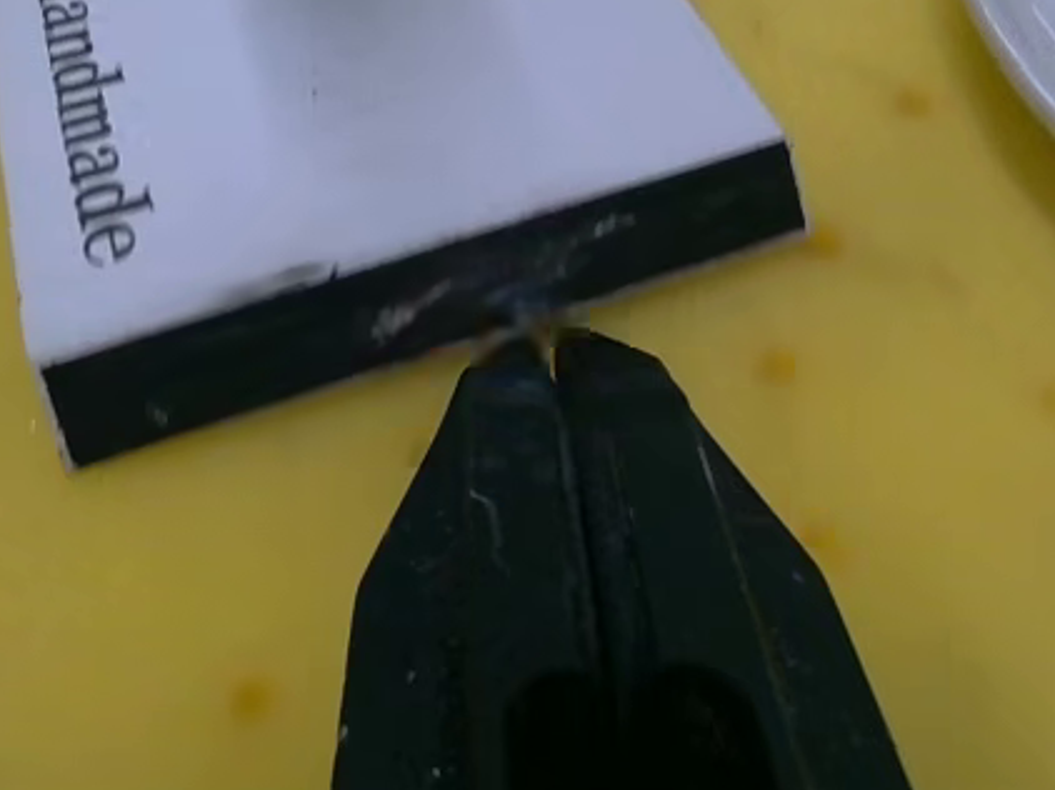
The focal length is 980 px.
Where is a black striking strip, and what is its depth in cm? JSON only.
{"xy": [173, 381], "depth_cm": 9.7}
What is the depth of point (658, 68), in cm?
11.5
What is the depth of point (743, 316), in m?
0.106
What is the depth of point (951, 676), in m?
0.085
